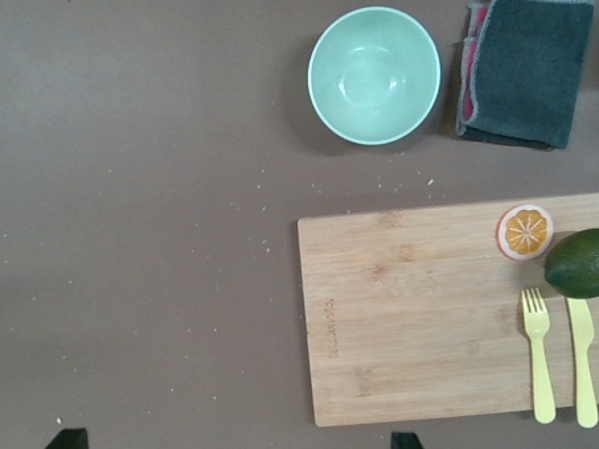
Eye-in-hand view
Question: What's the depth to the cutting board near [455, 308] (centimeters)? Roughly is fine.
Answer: 55 cm

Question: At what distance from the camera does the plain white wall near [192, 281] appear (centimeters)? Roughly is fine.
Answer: There isn't a plain white wall in this view.

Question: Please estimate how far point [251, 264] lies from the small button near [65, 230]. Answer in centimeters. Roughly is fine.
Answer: This photo doesn't show any small button.

